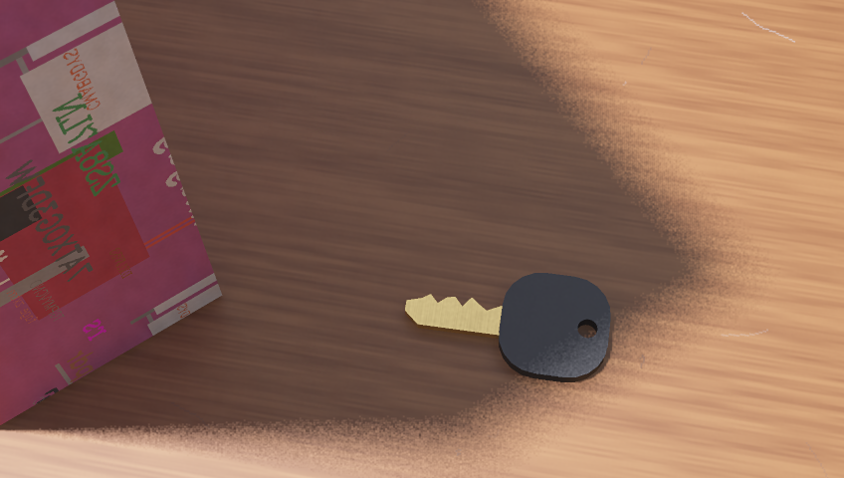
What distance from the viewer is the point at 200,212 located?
29.9 centimetres

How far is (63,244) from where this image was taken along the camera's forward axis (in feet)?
0.783

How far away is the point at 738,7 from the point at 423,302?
0.332ft

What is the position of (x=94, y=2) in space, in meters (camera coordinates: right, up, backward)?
(-0.045, 0.032, -0.193)

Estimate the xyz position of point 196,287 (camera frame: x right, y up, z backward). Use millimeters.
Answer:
(-45, -10, -280)

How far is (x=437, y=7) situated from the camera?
320 millimetres

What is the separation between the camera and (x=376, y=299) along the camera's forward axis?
11.41 inches

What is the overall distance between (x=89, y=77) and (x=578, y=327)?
0.121 meters

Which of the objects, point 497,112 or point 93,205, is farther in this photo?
point 497,112

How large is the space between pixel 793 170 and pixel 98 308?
0.482ft

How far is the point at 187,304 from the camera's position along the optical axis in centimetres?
28.4

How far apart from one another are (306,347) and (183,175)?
0.157ft

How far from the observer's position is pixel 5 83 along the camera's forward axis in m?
0.196

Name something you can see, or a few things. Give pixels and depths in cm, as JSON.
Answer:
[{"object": "key", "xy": [531, 325], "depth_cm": 28.4}]

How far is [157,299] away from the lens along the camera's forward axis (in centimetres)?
27.5

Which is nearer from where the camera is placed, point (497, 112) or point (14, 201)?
point (14, 201)

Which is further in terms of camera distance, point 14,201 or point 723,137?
point 723,137

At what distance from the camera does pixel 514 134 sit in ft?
1.003
